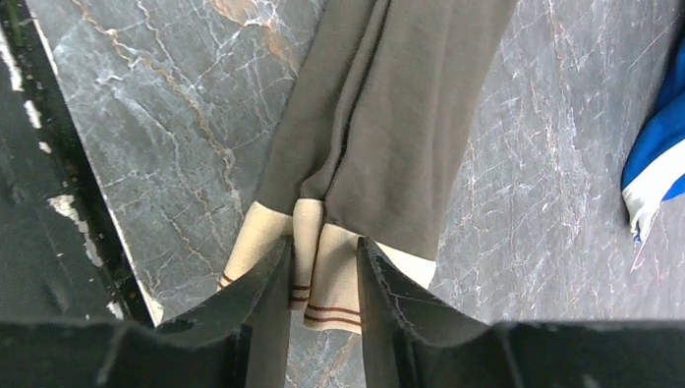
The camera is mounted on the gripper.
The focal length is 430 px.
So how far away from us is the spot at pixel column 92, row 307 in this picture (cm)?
Around 12.5 cm.
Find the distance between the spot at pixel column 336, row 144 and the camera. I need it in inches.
It's 6.0 in away.
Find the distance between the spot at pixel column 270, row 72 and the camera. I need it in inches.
Close to 5.5 in.
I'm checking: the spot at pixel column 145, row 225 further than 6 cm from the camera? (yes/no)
Yes
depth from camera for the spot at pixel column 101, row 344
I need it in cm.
Maybe 3.3 cm.
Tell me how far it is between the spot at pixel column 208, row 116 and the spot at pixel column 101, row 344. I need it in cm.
Somewhere around 10.7 cm.
